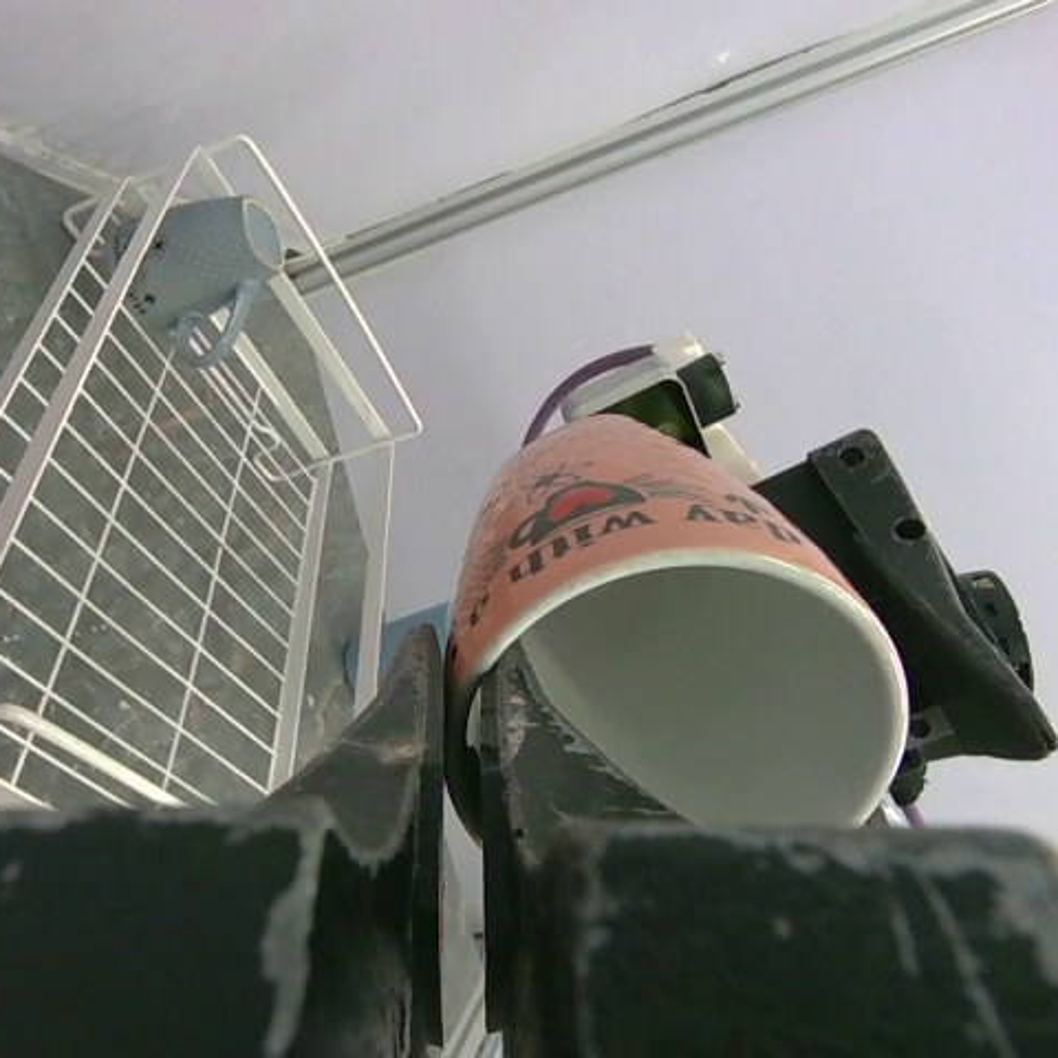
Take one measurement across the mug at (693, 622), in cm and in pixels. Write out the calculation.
True size ≈ 6.3 cm
Edges: (455, 612), (884, 630)
Size in the image = √((884 − 455)² + (630 − 612)²) = 429 px
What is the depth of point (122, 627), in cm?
50.3
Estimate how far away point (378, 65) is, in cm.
57.8
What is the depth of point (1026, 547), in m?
0.75
